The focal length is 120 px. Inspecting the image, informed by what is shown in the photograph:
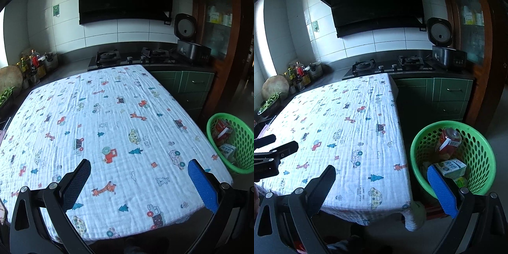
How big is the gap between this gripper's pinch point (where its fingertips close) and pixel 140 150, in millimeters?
150

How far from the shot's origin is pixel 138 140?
29.9cm

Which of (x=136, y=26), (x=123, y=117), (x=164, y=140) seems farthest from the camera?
(x=136, y=26)

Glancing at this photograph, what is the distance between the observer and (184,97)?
985mm

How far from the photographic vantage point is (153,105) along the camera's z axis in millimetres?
392

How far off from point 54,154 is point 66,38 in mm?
1186

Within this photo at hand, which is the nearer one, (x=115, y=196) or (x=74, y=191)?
(x=74, y=191)

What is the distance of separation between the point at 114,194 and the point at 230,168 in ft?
1.016

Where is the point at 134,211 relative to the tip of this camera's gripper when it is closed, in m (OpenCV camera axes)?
(-0.003, 0.122, 0.053)

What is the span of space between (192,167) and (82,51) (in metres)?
1.310

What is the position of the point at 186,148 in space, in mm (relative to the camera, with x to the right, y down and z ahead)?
(146, 55, 268)

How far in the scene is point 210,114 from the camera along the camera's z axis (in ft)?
3.559

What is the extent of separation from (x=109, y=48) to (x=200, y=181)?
129.4 centimetres

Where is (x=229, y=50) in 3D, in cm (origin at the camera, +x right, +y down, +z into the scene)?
(85.4, -67.0, 58.1)

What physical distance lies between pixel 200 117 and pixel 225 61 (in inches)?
29.10

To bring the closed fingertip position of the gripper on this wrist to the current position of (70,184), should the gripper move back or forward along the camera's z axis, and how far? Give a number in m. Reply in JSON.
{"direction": "back", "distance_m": 0.055}

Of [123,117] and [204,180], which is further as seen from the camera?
[123,117]

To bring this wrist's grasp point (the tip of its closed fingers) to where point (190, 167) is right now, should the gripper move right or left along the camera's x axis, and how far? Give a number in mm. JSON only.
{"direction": "right", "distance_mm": 47}

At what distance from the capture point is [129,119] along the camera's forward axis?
1.155 ft

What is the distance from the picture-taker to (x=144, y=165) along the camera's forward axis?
0.249 meters

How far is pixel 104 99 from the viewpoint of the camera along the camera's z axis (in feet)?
1.421

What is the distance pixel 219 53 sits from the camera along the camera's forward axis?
0.756 meters

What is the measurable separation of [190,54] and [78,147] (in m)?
1.041

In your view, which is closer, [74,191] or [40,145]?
[74,191]

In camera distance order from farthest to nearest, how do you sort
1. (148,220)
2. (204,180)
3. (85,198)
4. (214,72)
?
(214,72) → (85,198) → (148,220) → (204,180)

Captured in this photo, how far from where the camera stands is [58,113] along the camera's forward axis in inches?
15.70

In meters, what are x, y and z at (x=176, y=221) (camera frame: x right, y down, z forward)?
(0.089, 0.184, 0.165)
